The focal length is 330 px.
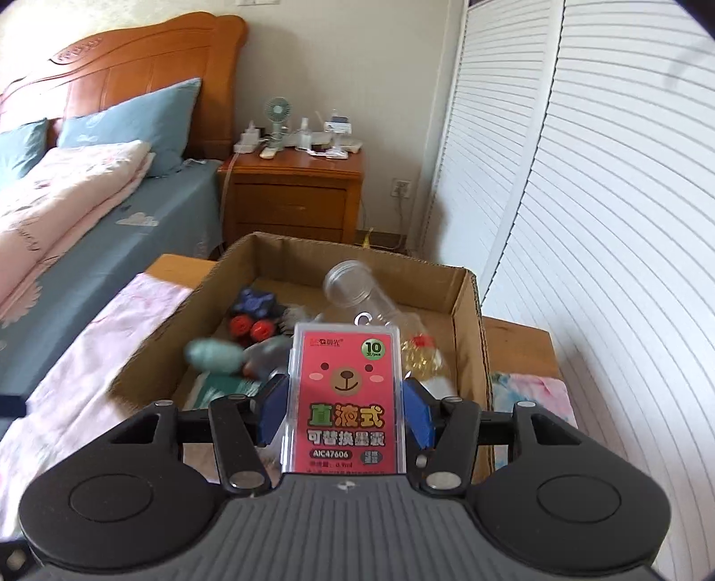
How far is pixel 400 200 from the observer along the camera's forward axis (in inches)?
57.39

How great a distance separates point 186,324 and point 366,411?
0.20 m

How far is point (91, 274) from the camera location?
0.54m

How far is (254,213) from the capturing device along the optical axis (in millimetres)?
1083

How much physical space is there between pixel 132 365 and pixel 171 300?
0.608 feet

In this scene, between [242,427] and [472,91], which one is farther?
[472,91]

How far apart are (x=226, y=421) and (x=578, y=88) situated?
2.114 ft

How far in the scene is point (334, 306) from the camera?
0.37m

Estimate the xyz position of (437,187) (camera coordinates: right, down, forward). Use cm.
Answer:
(38.8, -50.4, 130.4)

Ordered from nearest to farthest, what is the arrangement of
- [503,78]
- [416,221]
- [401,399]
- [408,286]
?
[401,399], [408,286], [503,78], [416,221]

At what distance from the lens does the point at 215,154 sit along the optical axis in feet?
3.57

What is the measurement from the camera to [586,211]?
398 mm

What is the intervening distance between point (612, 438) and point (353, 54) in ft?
4.65

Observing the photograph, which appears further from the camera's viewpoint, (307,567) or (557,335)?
(557,335)

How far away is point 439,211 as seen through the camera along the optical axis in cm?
126.0

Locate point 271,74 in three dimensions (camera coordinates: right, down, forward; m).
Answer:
(-0.296, -0.934, 1.078)

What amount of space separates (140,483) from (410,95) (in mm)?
1454

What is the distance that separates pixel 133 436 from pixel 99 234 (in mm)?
833

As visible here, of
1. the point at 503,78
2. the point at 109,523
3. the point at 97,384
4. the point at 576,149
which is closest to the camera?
the point at 109,523

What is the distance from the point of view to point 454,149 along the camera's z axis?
109.8 centimetres

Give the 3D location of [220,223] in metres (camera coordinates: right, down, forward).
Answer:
(-0.444, -0.295, 1.096)

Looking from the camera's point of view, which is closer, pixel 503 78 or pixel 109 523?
pixel 109 523

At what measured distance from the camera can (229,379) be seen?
22.9cm
